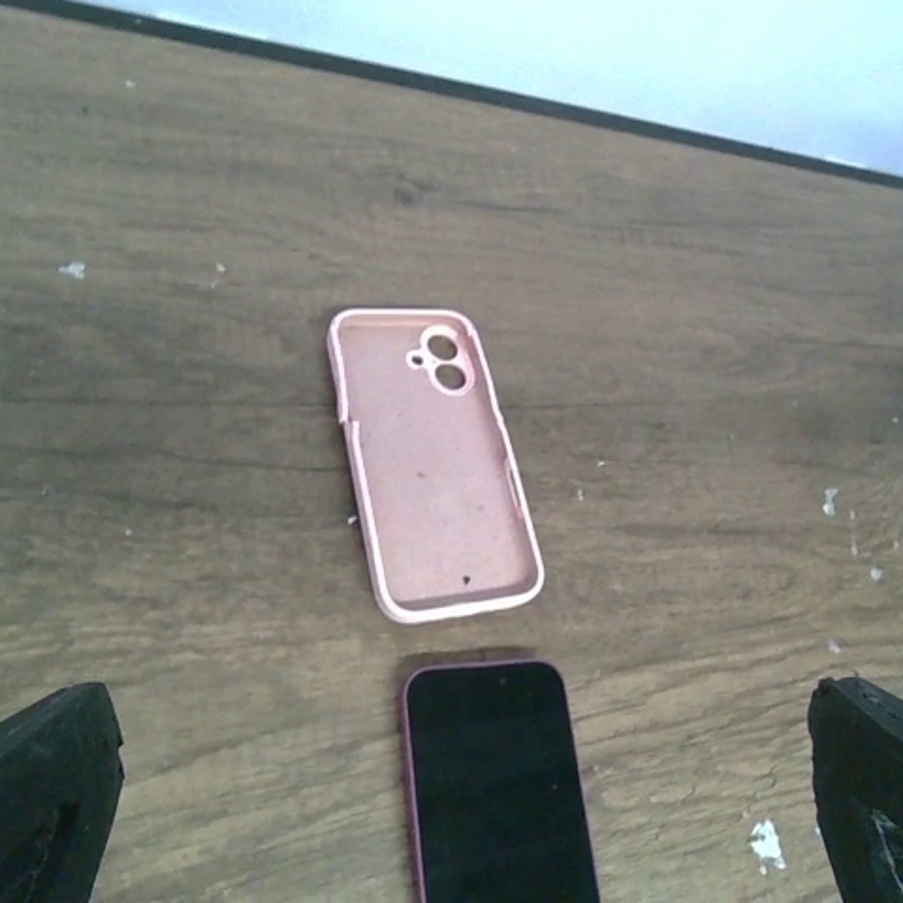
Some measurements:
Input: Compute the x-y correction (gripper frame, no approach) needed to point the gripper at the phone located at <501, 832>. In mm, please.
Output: Right 16 millimetres; down 173 millimetres.
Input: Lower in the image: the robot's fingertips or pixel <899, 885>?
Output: Pixel <899, 885>.
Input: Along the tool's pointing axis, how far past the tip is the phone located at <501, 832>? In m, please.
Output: Around 0.120 metres.
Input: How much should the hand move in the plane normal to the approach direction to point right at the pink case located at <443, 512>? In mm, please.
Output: Left 7 millimetres; down 91 millimetres.
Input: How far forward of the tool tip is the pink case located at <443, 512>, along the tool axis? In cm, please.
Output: Around 22.0 centimetres.
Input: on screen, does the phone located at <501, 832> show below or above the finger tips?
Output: Below.
